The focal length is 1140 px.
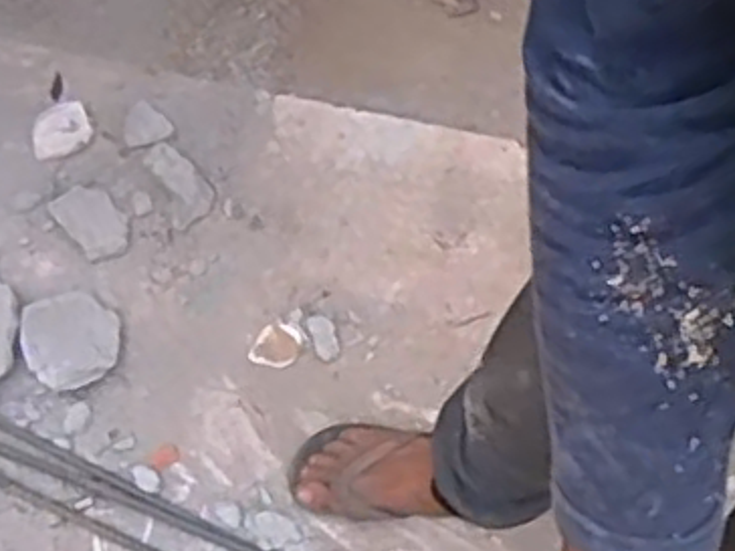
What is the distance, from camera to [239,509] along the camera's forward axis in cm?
124.4

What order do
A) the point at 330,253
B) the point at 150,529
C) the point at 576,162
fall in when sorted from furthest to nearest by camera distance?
1. the point at 330,253
2. the point at 150,529
3. the point at 576,162

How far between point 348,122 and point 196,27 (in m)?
0.249

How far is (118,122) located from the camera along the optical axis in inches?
56.59

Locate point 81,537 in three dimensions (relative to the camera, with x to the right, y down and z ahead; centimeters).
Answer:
(-31.0, 28.5, 122.6)

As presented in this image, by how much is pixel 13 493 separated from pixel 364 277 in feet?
1.548

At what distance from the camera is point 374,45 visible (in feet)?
4.947

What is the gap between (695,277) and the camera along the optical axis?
15.05 inches

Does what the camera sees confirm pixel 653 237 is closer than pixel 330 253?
Yes

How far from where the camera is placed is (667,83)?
1.138ft

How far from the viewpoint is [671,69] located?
0.345 meters

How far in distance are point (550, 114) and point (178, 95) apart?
114.3 cm

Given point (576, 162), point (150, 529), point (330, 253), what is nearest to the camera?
point (576, 162)

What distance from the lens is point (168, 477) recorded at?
125.4 cm

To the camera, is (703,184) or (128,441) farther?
(128,441)

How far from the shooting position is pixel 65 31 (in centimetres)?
149.6

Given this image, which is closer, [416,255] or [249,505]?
[249,505]

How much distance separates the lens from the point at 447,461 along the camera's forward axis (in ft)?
3.812

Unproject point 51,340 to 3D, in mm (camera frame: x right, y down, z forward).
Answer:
(-356, 73, 1272)

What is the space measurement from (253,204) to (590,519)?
1.018 metres

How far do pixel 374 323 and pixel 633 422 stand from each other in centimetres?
94.9

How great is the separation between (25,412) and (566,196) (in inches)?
40.19

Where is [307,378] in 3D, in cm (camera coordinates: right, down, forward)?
(-6.9, 11.8, 131.3)
